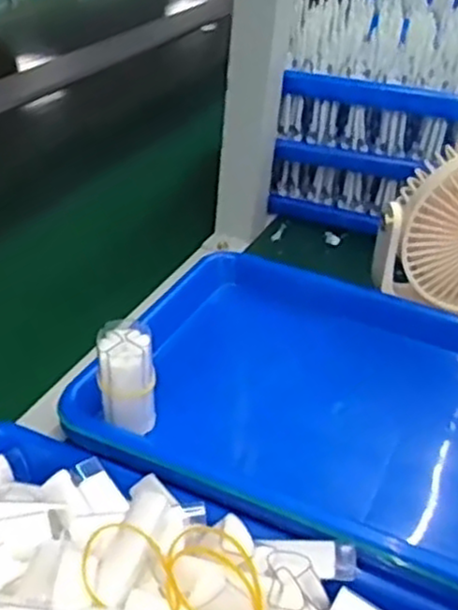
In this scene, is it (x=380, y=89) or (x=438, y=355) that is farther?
(x=380, y=89)

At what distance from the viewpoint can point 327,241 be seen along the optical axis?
760mm

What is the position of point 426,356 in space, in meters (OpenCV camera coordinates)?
(0.163, 0.042, 0.600)

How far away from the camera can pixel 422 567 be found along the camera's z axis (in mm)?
401

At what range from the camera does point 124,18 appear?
7.860 feet

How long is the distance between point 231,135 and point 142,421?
1.037 ft

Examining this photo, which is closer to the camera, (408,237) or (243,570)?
(243,570)

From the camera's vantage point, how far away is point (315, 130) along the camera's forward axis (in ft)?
2.446

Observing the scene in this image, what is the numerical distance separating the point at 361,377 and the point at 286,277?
109mm

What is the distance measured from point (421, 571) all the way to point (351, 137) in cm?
45.7

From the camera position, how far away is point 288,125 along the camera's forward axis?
2.419ft

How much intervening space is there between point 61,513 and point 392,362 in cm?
32.8

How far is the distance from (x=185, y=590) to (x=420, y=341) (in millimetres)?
327

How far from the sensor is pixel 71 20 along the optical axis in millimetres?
2402

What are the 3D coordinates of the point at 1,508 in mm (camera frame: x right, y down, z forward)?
(-115, 103, 374)

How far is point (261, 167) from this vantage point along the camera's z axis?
0.703 meters

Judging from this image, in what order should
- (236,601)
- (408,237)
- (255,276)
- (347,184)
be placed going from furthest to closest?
(347,184), (255,276), (408,237), (236,601)

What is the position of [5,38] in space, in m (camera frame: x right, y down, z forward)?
(-0.673, -0.803, 2.178)

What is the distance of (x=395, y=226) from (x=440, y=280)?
0.073 meters

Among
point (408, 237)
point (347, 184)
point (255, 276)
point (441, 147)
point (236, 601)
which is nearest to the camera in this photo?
point (236, 601)

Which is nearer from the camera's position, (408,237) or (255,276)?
(408,237)

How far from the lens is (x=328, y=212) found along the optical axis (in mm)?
767

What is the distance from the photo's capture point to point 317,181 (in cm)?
78.8
